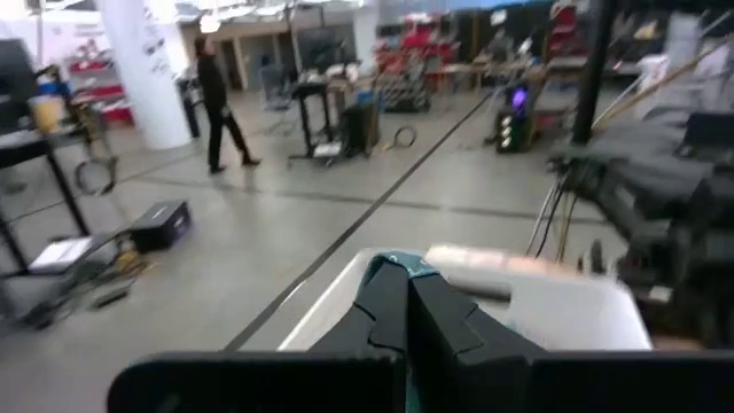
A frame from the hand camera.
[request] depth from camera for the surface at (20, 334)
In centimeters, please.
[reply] approx. 206.6 centimeters
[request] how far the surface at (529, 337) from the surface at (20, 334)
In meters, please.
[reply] approx. 2.763 meters
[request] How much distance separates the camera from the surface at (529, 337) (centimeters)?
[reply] approx. 41.6 centimeters
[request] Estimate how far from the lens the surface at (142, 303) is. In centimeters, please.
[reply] approx. 224.6 centimeters
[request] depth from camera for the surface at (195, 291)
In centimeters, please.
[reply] approx. 231.1 centimeters
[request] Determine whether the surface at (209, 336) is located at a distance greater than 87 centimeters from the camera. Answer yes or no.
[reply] yes
